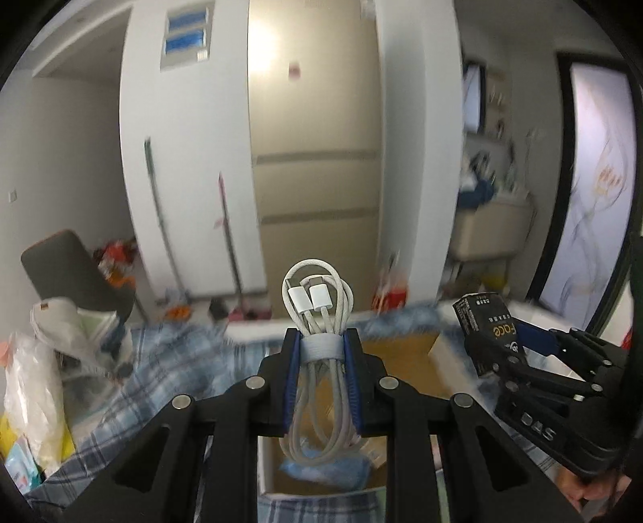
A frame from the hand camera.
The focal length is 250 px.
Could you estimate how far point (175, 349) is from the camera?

31 cm

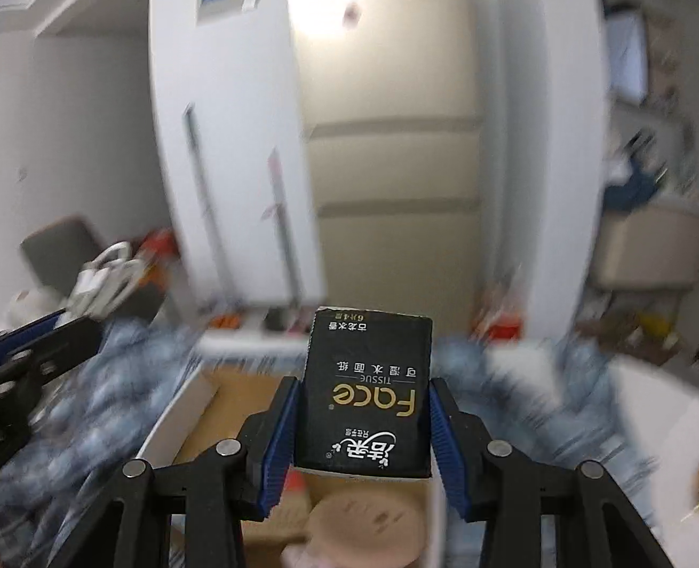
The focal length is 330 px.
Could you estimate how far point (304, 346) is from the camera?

40 cm

